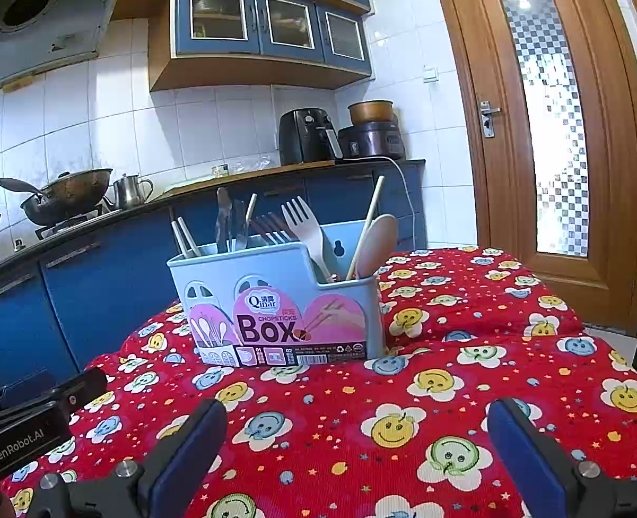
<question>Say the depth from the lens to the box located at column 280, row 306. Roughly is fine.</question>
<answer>Close to 26cm.</answer>
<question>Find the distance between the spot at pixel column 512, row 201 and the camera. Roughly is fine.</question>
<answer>129cm.</answer>
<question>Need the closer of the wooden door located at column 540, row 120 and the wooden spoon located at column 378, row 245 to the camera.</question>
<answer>That would be the wooden spoon.</answer>
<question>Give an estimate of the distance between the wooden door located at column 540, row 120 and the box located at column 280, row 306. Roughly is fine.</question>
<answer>Approximately 144cm.</answer>
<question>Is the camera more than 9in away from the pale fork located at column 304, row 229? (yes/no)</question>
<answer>Yes.</answer>
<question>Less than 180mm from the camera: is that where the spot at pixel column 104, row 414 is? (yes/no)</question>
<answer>No.</answer>
